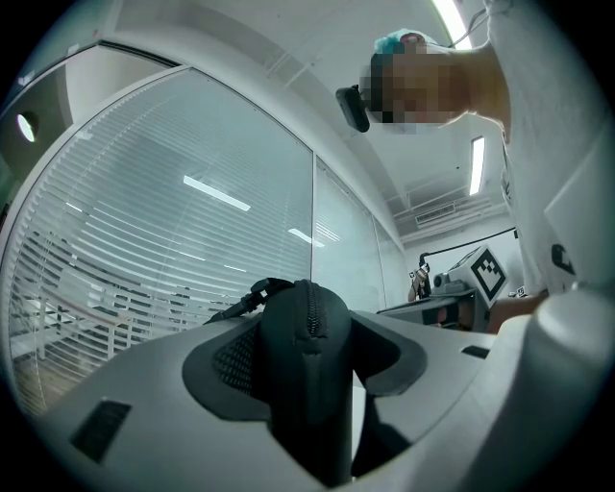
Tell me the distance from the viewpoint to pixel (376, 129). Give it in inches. 62.0
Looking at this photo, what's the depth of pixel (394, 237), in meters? 2.640
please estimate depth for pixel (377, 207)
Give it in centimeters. 211.6
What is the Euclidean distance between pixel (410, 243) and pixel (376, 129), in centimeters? 298.1
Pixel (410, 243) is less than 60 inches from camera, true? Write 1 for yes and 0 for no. 0
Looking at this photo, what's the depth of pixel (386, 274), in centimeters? 160.8
